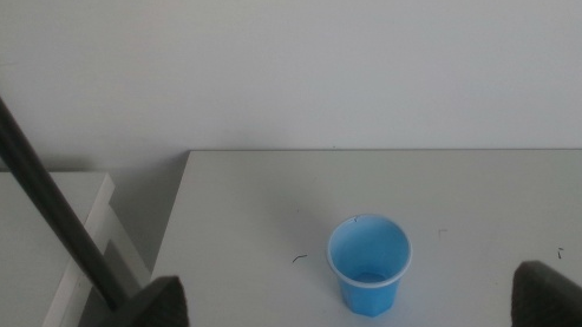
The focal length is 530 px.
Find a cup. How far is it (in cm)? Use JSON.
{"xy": [368, 265], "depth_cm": 50.6}
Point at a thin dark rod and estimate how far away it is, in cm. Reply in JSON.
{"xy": [26, 158], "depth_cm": 35.2}
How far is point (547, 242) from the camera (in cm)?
53.6
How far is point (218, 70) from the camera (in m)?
0.566
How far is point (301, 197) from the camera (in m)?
0.594
